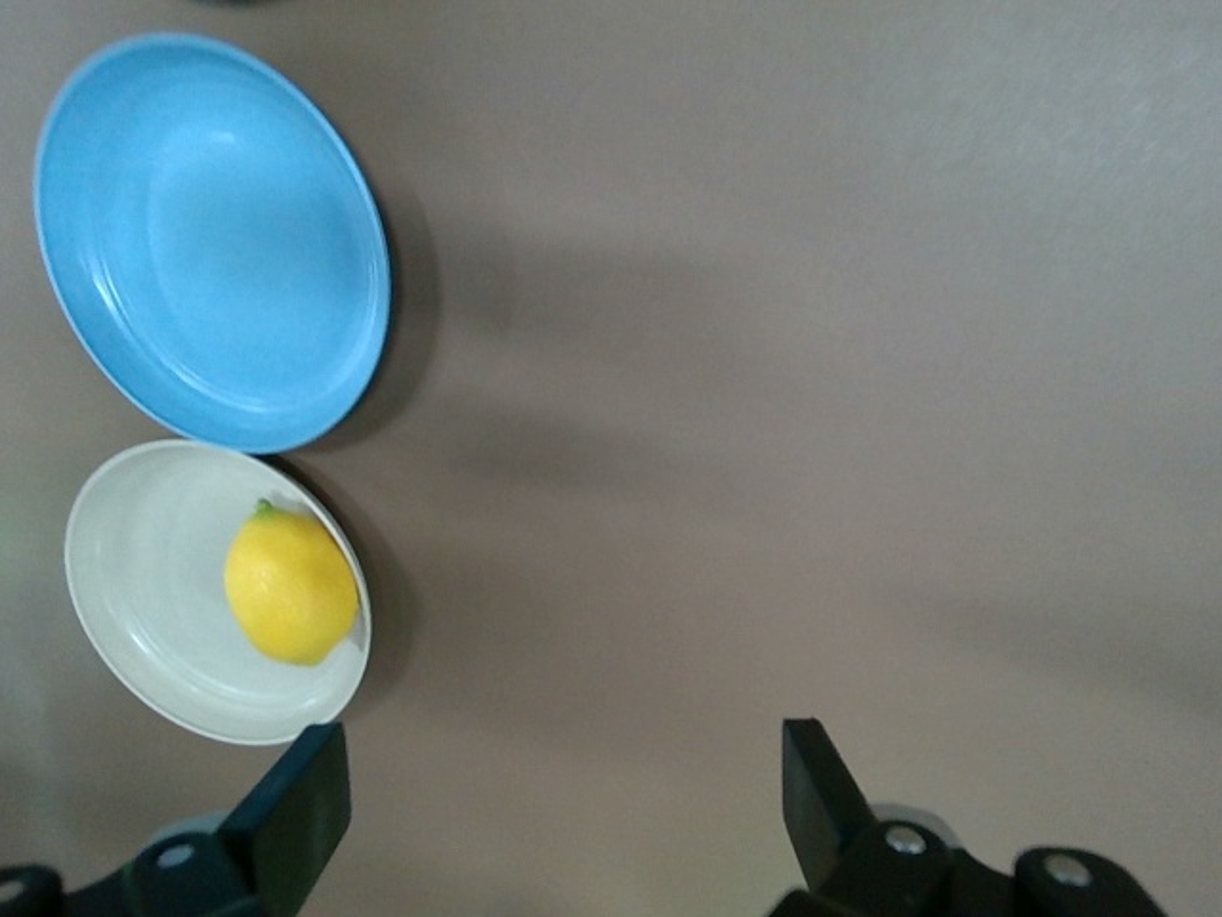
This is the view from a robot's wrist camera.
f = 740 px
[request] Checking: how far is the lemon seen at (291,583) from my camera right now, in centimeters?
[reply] 38.2 centimeters.
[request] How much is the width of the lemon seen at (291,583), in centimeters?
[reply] 7.6 centimeters.
